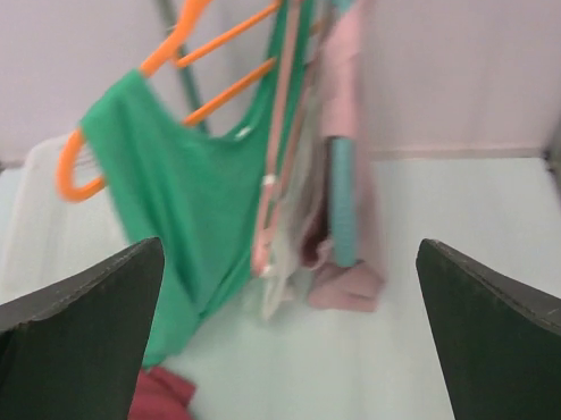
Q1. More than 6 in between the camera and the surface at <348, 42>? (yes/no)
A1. Yes

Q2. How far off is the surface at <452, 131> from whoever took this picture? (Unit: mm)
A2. It's roughly 815 mm from the lens.

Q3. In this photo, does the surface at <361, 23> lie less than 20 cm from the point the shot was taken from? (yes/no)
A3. No

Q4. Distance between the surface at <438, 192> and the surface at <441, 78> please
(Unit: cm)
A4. My estimate is 19.7 cm.

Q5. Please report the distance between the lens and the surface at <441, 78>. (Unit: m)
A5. The camera is 0.729 m from the surface at <441, 78>.

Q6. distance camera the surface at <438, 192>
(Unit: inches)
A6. 31.0 in or so.

